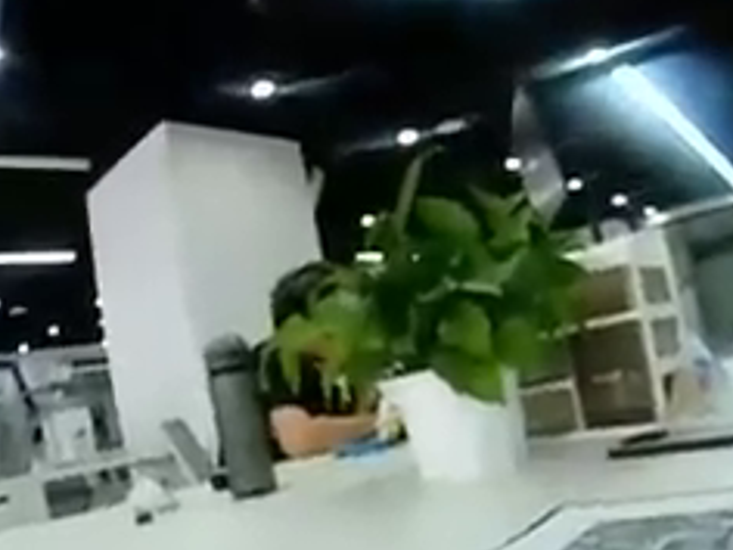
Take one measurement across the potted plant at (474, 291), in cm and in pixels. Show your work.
Actual size ≈ 27.9 cm
Edge pixels: (394, 403), (532, 212)
Apparent size = √((532 − 394)² + (403 − 212)²) = 236 px
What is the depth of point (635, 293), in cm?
75.8
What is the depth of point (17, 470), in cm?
318.8
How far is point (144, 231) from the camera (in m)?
3.78
